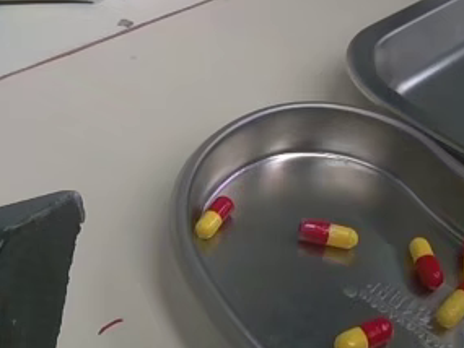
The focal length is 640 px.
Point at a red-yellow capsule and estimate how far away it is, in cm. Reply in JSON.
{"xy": [427, 267], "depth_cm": 21.5}
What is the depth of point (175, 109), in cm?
27.2
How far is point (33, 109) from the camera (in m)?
0.268
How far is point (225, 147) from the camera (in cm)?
23.4
